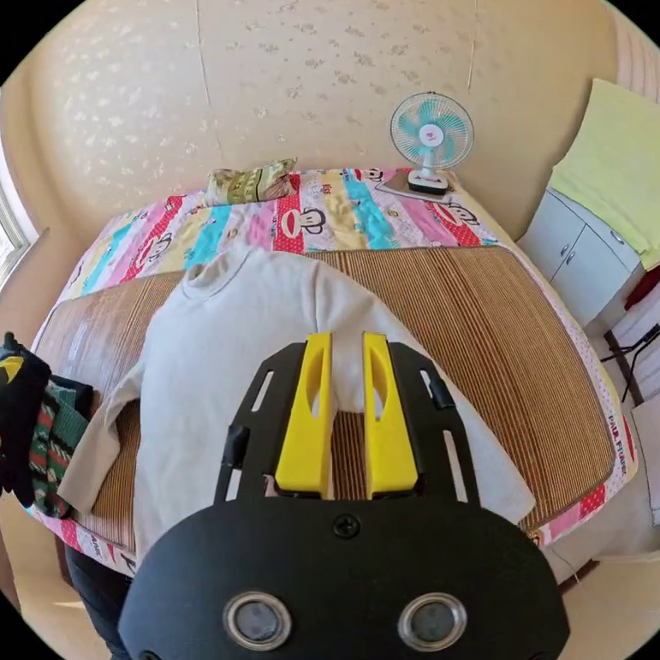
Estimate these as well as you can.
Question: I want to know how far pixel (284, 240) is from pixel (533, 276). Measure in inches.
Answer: 35.4 in

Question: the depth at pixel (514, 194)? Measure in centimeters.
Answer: 120.6 cm

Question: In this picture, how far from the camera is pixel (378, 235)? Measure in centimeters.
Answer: 81.0 cm

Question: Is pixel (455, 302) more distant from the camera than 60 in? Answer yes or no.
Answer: no

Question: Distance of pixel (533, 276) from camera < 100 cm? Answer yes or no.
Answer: yes

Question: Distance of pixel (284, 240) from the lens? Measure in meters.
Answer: 0.829 m

